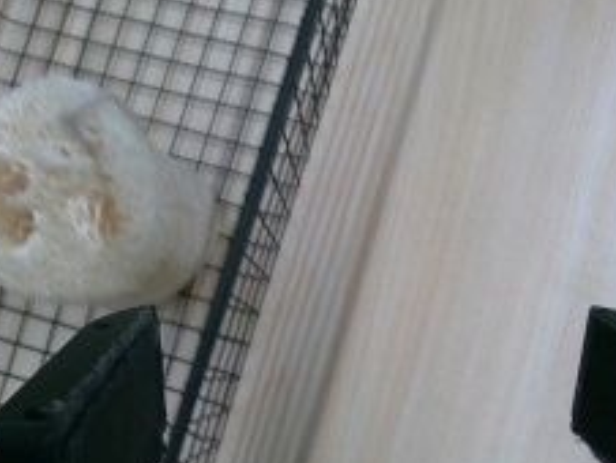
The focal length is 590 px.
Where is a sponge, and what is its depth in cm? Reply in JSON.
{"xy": [74, 189], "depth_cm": 15.9}
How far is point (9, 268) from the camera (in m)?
0.164
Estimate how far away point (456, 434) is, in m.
0.227
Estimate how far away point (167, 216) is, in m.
0.164
